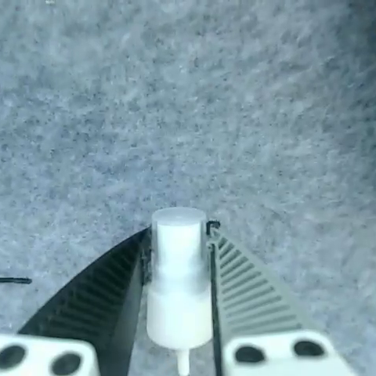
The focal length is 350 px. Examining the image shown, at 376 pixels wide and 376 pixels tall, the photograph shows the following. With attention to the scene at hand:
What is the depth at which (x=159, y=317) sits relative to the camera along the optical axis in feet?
0.42

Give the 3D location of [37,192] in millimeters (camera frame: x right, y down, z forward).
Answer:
(-58, 2, 135)

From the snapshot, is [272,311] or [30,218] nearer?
[272,311]

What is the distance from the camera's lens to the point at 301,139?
4.96 inches

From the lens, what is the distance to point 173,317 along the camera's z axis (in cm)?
12.5

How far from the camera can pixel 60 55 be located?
12.1cm

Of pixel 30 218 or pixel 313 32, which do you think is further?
pixel 30 218

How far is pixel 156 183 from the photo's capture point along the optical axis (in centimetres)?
13.2

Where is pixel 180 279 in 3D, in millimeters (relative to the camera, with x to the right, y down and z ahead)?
(-3, 32, 122)

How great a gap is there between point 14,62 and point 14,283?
0.09m

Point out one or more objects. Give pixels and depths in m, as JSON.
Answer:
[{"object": "grey carpeted table", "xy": [75, 118], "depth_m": 0.127}]

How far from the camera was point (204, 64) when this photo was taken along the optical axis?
12.0 cm

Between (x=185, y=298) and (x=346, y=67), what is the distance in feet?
0.31

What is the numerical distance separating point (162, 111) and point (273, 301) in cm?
7.2

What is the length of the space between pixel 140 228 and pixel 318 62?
0.09m

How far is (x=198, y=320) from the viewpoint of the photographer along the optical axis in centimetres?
12.6

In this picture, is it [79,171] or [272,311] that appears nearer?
[272,311]

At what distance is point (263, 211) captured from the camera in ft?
0.44
